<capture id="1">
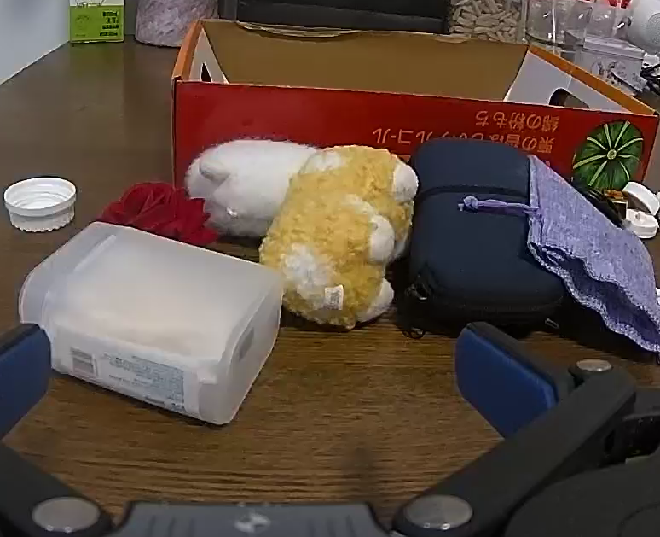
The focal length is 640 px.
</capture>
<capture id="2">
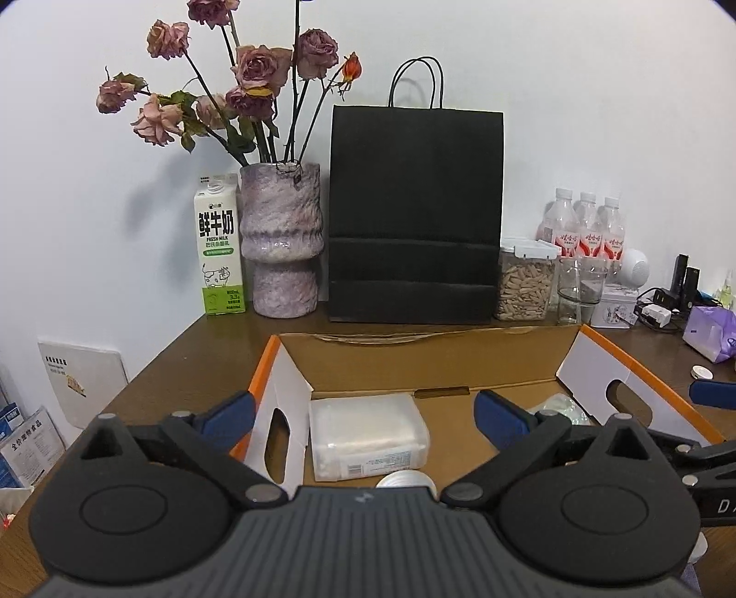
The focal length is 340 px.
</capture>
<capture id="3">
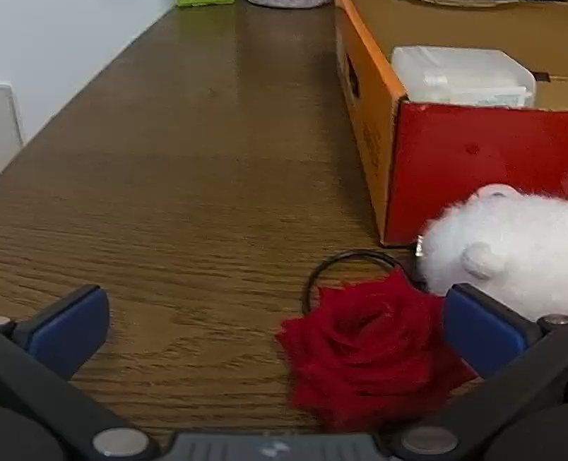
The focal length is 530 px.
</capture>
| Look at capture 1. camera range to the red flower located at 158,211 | 28.3 centimetres. |
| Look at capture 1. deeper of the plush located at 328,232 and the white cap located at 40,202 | The white cap. |
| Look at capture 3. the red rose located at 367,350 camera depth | 15.1 centimetres. |
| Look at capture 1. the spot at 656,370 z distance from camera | 27.4 centimetres. |
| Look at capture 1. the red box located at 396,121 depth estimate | 37.0 centimetres. |
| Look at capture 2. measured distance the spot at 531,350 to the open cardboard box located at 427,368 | 11.8 centimetres. |
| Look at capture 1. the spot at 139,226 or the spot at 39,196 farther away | The spot at 39,196. |
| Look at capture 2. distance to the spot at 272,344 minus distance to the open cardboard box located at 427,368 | -4.4 centimetres. |
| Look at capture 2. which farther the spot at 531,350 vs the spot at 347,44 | The spot at 347,44. |
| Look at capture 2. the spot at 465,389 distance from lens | 34.4 centimetres. |
